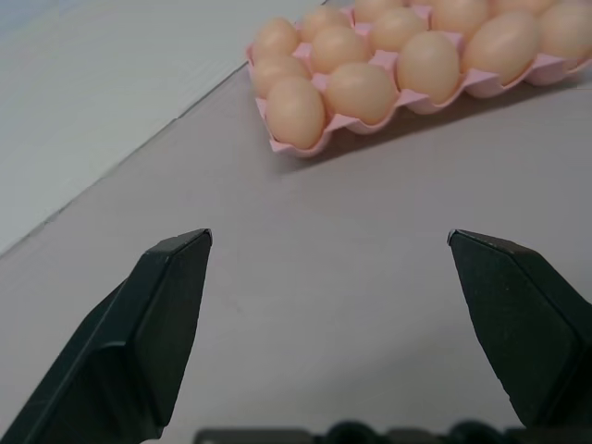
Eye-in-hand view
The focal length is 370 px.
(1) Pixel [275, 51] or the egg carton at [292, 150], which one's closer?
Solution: The egg carton at [292, 150].
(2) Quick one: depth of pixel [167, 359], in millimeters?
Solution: About 70 millimeters.
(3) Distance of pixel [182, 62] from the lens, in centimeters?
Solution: About 35.7 centimeters.
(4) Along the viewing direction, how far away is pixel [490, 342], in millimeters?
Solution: About 84 millimeters.
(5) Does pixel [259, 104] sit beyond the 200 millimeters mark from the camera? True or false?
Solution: True.
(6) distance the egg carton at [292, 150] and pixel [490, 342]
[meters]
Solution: About 0.172 meters.
